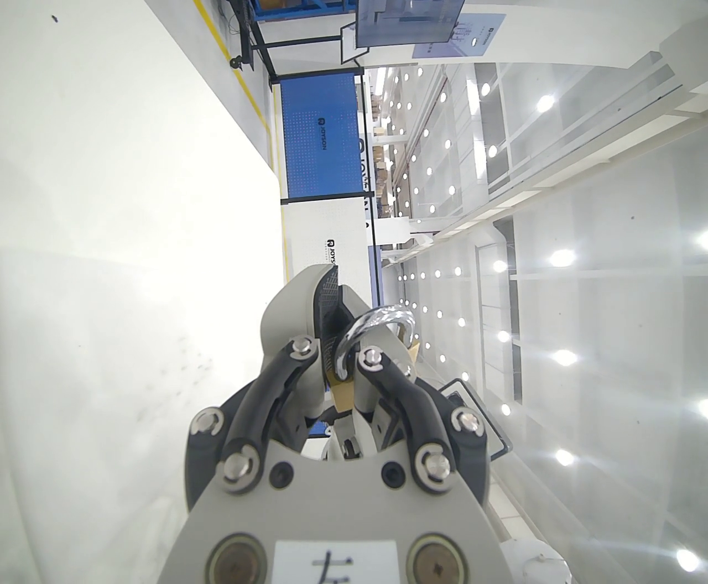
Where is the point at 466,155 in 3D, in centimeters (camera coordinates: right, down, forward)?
(237.6, -265.2, 501.9)

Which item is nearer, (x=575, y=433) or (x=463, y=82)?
(x=575, y=433)

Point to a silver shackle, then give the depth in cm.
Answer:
[375,323], 11.7 cm

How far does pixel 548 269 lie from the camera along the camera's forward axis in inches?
165.48

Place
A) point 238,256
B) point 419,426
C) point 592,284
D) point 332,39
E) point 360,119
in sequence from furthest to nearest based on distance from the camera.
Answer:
point 592,284
point 360,119
point 332,39
point 238,256
point 419,426

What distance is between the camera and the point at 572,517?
3863mm

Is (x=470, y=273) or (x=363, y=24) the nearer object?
(x=363, y=24)

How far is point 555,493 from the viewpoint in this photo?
4.172 meters

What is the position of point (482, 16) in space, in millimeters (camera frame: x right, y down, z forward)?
(1310, -2597, 2254)

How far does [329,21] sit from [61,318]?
11.136 ft

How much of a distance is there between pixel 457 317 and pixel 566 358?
7.586ft

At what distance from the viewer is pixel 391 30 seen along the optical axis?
200.4cm

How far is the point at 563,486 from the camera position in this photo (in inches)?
159.21

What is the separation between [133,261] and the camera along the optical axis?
8.24 inches

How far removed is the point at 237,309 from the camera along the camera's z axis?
408 millimetres

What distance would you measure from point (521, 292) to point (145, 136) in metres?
5.588

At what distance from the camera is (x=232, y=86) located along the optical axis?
1.980 meters

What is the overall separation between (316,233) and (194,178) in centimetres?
293.6
